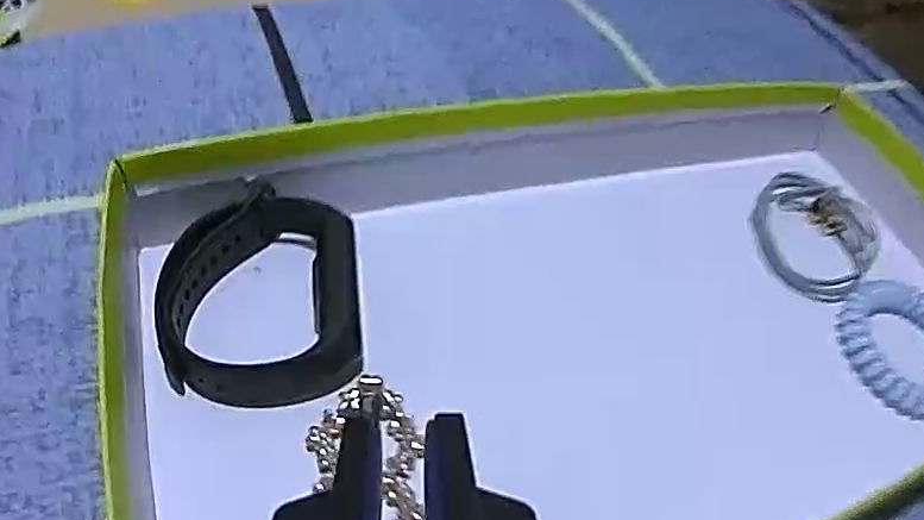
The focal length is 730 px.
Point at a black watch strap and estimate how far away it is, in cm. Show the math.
Location: (220, 238)
Opposite edges: (154, 303), (357, 288)
Size in pixels = sqrt((357 - 154)^2 + (303 - 288)^2) = 204 px
True size ≈ 5.2 cm
Distance = focal length * true size / size in pixels = 730 * 5.2 / 204 = 18.6 cm
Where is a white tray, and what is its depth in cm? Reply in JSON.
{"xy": [571, 286], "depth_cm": 21.2}
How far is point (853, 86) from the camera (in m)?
0.328
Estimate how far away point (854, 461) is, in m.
0.168
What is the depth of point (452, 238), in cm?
22.4
